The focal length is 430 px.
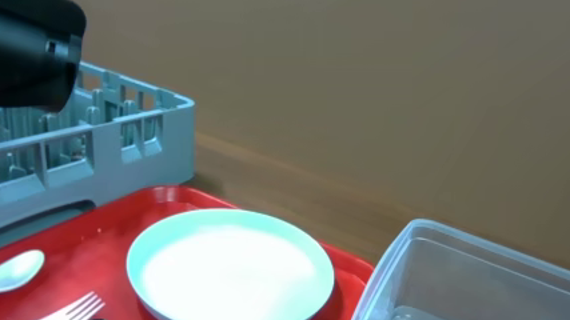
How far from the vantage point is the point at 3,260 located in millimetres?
368

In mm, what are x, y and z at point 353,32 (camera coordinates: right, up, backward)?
(93, 170, -583)

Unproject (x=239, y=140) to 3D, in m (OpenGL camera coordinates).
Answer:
(-0.072, 0.031, -0.722)

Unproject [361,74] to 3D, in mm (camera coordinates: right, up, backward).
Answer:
(106, 117, -593)

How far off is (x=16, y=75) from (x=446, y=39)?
456 millimetres

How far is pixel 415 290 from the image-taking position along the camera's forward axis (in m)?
0.364

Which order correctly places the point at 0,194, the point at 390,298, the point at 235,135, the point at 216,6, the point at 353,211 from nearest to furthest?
the point at 390,298, the point at 0,194, the point at 353,211, the point at 216,6, the point at 235,135

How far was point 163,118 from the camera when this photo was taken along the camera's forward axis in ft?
1.672

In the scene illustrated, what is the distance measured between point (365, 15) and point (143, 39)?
15.46 inches

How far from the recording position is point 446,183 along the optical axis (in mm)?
572

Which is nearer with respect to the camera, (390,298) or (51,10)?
(51,10)

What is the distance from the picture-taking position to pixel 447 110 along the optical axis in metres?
0.547

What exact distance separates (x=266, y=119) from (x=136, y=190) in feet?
0.821

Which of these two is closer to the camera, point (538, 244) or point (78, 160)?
point (78, 160)

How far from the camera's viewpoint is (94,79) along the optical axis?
0.642 meters

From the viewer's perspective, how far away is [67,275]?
37.5 cm

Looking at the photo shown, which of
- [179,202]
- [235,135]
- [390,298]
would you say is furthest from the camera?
[235,135]

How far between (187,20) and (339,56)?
0.263 m

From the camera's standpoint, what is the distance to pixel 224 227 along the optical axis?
0.466 m

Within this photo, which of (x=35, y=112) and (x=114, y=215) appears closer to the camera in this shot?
(x=114, y=215)

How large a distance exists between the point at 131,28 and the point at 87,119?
22.9 centimetres

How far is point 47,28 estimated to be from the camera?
0.817ft

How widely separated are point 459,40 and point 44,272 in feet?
1.644
